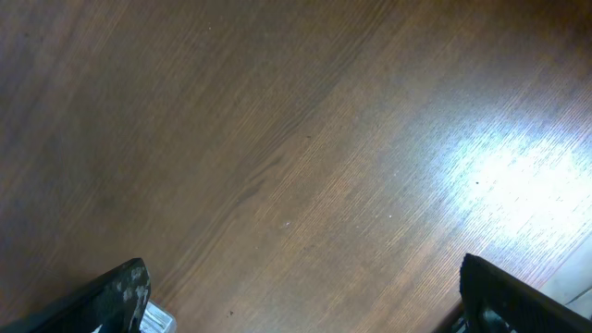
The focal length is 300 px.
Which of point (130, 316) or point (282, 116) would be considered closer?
point (130, 316)

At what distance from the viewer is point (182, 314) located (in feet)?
1.402

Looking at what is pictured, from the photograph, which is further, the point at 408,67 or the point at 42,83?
the point at 42,83

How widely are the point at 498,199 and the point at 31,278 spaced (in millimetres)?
662

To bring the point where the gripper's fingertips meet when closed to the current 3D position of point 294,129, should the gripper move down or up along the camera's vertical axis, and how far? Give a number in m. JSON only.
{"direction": "up", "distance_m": 0.082}

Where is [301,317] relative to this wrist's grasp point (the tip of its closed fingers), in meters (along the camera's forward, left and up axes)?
(0.324, -0.011, -0.179)

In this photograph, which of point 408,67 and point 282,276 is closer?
point 408,67

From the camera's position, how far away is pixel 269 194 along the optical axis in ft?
1.323

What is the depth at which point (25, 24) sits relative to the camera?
1.311ft

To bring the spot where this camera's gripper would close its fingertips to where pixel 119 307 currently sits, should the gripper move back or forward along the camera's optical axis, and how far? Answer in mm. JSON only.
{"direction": "back", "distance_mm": 21}

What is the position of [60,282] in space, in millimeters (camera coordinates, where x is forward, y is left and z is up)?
(432, 339, -171)

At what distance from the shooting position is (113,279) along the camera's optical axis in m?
0.085

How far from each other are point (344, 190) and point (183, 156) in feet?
0.722

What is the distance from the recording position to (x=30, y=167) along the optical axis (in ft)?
1.373

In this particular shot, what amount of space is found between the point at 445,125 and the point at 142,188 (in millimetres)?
411

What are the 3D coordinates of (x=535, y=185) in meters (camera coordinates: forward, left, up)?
(0.383, -0.312, -0.026)

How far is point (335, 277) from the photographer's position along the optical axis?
410 millimetres

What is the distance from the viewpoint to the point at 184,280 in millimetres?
422

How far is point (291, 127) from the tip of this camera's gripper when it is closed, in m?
0.310

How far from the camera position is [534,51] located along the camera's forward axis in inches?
14.45

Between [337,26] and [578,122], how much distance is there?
1.067 ft

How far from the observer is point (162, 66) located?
393mm

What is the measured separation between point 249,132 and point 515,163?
346 millimetres

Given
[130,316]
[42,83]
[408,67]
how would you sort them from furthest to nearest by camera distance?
[42,83] → [408,67] → [130,316]

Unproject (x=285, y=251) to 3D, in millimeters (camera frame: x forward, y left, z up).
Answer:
(410, 11, -117)

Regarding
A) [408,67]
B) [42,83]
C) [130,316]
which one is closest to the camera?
[130,316]

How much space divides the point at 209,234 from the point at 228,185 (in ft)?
0.243
